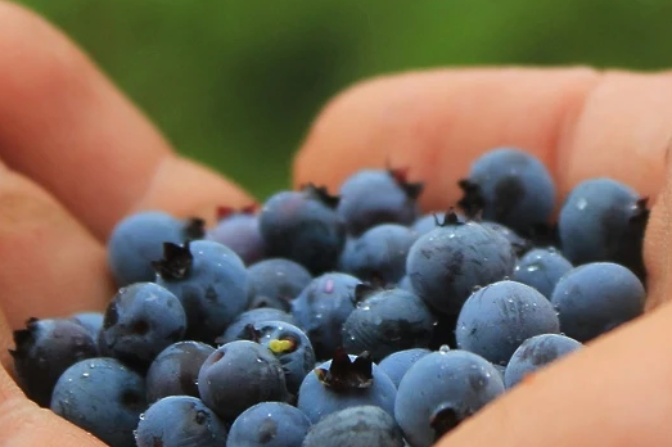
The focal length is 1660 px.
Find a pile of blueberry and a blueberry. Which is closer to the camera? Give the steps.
Pile of blueberry: pixel (336, 328), depth ≈ 19.3 cm
Blueberry: pixel (443, 394), depth ≈ 16.1 cm
Comparison: 16.1 < 19.3
Answer: blueberry
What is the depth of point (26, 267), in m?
0.215
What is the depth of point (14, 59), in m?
0.242
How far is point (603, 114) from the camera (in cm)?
22.7
